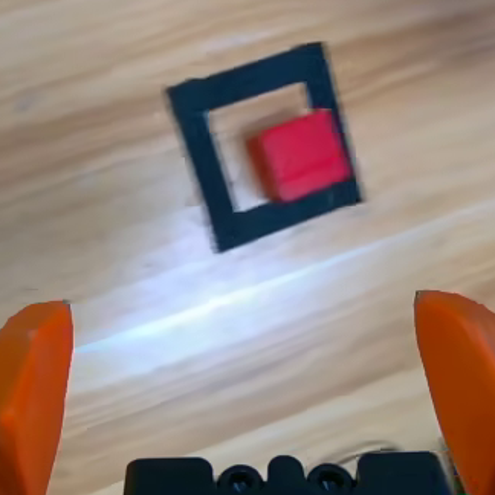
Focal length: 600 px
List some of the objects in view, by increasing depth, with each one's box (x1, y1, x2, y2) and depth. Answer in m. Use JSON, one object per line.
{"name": "red cube", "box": [247, 110, 351, 202], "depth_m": 0.331}
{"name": "black square frame", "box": [167, 43, 362, 252], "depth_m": 0.354}

